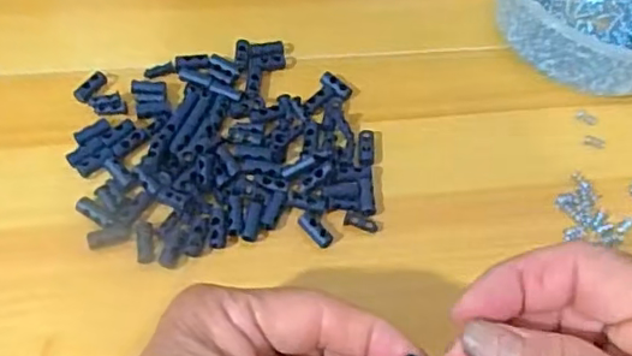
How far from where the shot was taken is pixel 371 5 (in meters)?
0.402

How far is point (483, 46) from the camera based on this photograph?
0.386m

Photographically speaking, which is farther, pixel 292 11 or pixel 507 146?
pixel 292 11

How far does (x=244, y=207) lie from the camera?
1.033 feet

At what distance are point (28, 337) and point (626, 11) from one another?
37.1 cm

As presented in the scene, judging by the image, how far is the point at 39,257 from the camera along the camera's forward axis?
293 mm

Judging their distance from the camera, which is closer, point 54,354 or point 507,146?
point 54,354

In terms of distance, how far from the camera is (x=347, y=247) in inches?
12.63

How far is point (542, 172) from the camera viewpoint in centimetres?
34.9

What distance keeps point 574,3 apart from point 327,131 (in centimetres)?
18.3

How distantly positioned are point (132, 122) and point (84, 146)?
26mm

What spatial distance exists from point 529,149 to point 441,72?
0.064m

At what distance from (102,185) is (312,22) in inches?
6.14

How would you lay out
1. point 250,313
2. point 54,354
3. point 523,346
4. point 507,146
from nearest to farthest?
point 523,346, point 250,313, point 54,354, point 507,146

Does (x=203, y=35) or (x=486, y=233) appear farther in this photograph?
(x=203, y=35)

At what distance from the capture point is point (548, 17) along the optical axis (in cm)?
39.4

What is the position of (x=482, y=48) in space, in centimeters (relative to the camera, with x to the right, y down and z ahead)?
(9.5, -7.4, 38.5)

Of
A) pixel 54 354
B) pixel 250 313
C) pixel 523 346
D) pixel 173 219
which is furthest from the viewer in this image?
pixel 173 219

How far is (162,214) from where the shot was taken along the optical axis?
0.311 m

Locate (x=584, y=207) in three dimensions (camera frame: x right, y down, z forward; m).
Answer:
(0.133, 0.014, 0.339)

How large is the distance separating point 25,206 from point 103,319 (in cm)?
6.6

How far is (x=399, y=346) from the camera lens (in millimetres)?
232

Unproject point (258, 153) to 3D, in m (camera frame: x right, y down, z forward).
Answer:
(-0.028, -0.012, 0.331)
